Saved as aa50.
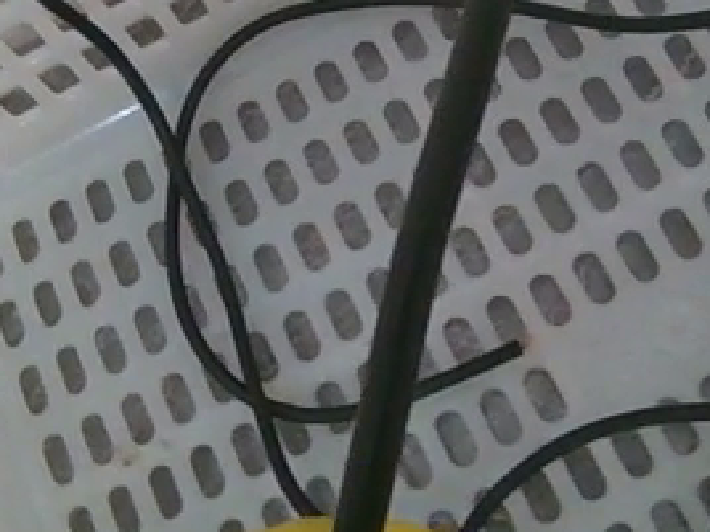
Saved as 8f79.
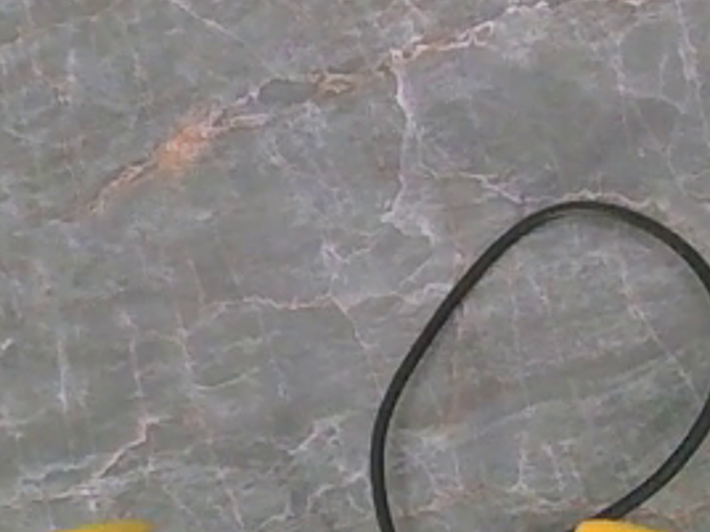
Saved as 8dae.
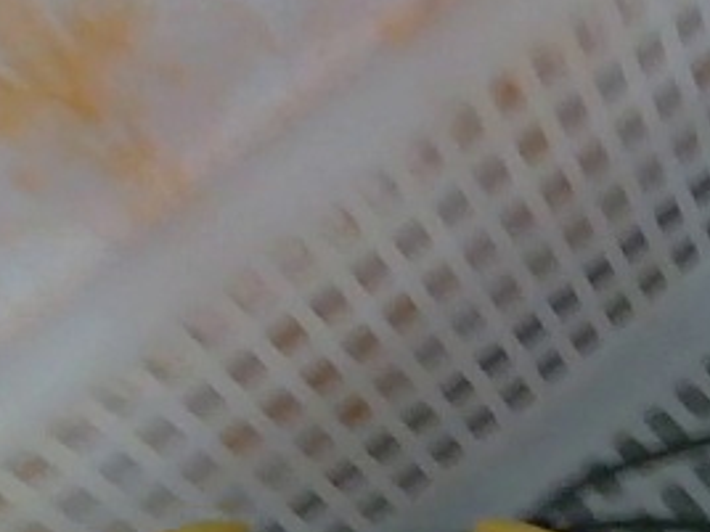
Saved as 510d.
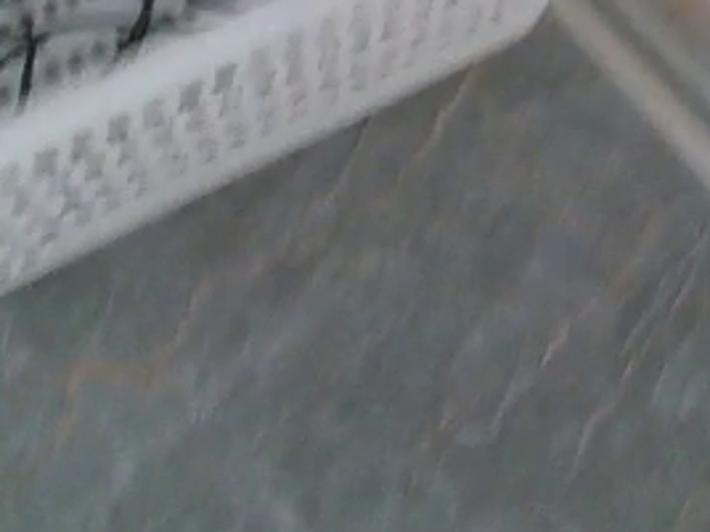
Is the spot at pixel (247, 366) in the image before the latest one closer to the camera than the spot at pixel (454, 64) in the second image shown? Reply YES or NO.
YES
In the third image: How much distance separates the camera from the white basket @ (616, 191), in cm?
23.2 cm
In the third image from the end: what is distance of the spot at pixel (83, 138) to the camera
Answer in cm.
28.5 cm
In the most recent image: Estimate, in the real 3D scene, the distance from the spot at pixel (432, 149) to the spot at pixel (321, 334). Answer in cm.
7.6 cm
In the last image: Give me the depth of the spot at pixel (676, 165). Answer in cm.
33.7 cm
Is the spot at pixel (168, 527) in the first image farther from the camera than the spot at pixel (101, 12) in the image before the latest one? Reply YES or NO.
YES
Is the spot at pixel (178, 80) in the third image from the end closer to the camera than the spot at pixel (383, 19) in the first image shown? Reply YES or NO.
NO
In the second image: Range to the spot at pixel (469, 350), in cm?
24.6 cm
